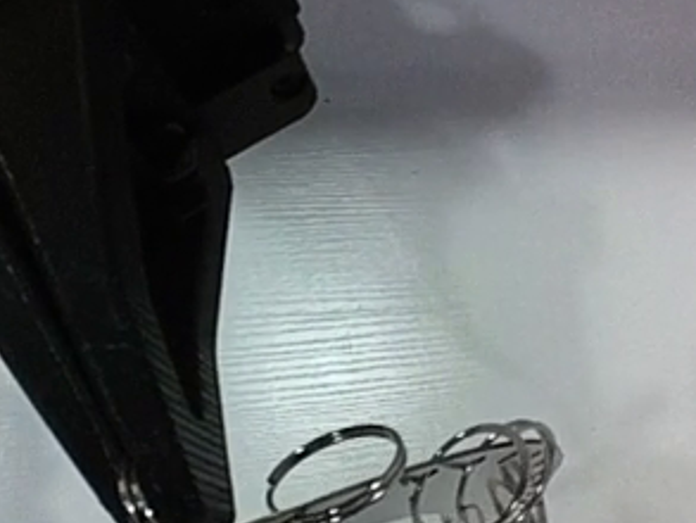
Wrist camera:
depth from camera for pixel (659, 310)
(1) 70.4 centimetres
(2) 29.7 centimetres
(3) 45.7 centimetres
3
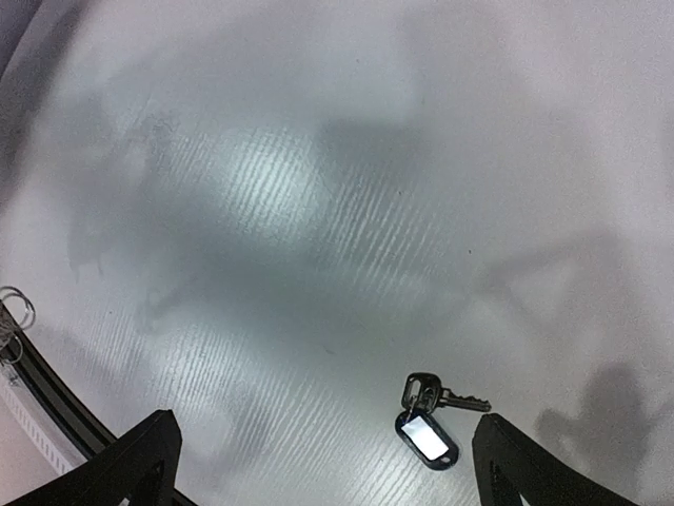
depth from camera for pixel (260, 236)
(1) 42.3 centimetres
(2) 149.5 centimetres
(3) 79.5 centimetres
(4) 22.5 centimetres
4
